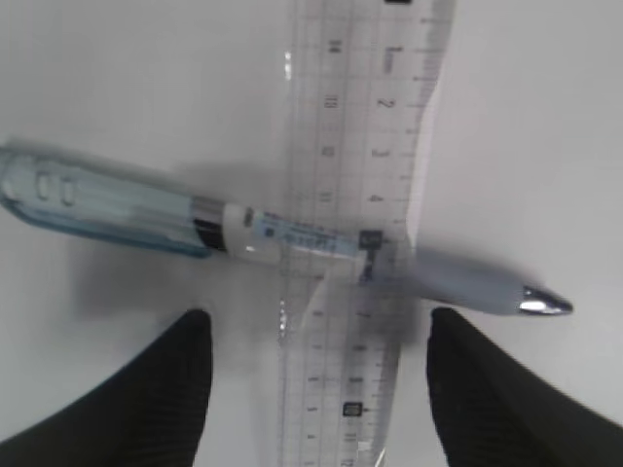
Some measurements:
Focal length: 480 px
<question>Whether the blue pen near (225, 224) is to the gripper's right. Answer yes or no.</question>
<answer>No</answer>
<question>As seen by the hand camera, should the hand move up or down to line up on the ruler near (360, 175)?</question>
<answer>Up</answer>
